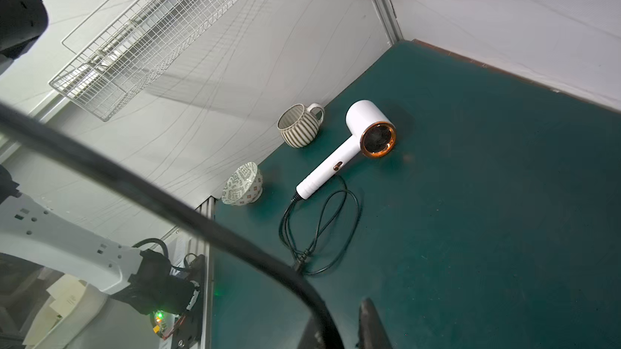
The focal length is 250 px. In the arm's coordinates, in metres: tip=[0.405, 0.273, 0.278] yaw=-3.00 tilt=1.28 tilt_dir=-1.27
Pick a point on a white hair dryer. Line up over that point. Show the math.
White hair dryer: pixel (372, 140)
Spot straight below the gripper: (340, 316)
Offset right in the picture ≈ -0.043 m, after correcting for the viewing angle (in raw pixels, the point is right of the landing spot)
Offset up in the picture ≈ 0.374 m
Picture right, in the arm's axes = (cos(yaw), sin(yaw)) = (cos(-3.00), sin(-3.00)) = (-0.990, -0.141)
Picture up, in the arm's axes = (-sin(yaw), cos(yaw)) = (0.141, -0.990)
Move = offset right × picture right + offset up × picture up = -0.043 × (-0.990, -0.141) + 0.374 × (0.141, -0.990) = (0.095, -0.364) m
New position = tip + move = (0.405, 0.273) + (0.095, -0.364) = (0.500, -0.091) m
Length of the move = √(0.095² + (-0.364)²) = 0.376 m
Lined up already (within 0.02 m)? 0.376 ≥ 0.02, so no
